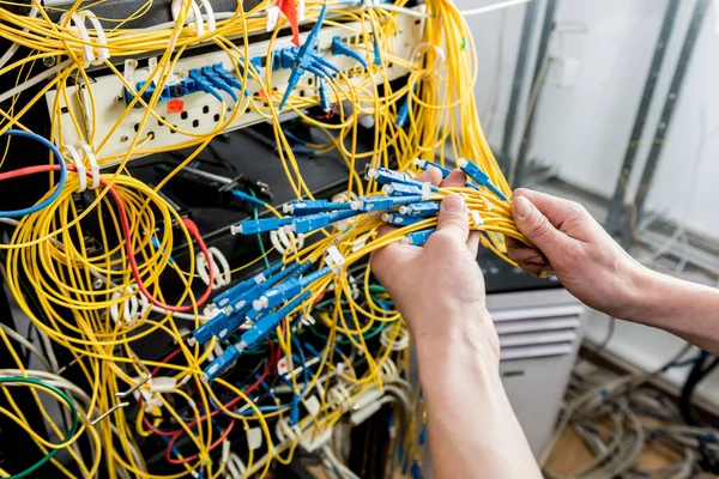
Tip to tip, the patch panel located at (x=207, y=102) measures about 0.44 metres.
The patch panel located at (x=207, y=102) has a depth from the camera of 1.11 metres.
